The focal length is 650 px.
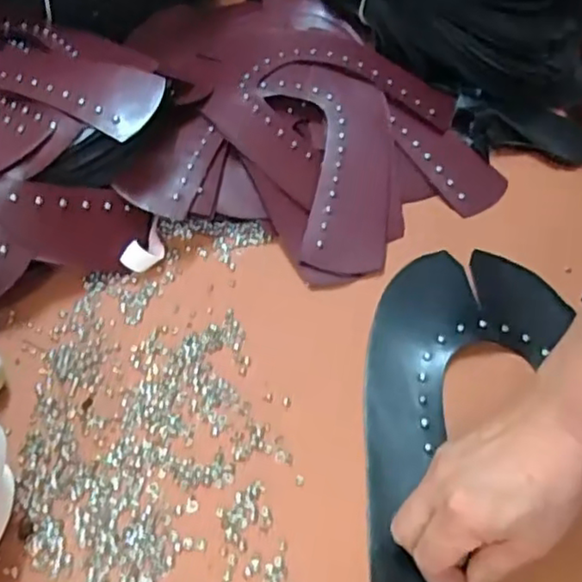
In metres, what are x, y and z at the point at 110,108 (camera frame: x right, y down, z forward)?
(-0.139, -0.141, 0.491)

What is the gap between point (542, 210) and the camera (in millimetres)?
550

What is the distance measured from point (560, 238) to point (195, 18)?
421 millimetres

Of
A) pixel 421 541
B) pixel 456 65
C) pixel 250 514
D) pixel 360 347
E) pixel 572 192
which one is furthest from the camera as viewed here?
pixel 456 65

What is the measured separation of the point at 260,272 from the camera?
0.52m

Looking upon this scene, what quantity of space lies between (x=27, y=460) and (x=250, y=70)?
1.280 feet

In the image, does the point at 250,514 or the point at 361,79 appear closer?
the point at 250,514

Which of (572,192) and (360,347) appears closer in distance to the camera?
(360,347)

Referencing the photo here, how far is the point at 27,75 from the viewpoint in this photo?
0.52 m

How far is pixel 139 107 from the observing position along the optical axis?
19.32 inches

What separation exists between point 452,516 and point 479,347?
160 millimetres

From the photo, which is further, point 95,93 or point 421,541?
point 95,93

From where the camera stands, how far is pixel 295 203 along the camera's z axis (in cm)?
54.5

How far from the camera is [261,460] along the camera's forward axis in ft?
1.43

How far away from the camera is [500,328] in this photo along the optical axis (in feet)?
1.60

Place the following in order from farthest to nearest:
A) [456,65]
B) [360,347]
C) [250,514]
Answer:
[456,65] > [360,347] > [250,514]

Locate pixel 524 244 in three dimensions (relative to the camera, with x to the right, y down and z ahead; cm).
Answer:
(19.4, -3.9, 53.5)

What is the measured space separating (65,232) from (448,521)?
329 millimetres

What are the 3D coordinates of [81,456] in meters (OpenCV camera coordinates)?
(-0.133, 0.103, 0.437)

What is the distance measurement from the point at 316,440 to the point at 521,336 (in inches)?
6.68

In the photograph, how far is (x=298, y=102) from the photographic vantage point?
0.60m

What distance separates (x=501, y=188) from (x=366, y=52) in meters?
0.20

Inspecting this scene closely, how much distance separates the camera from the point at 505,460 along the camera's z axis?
0.35 metres
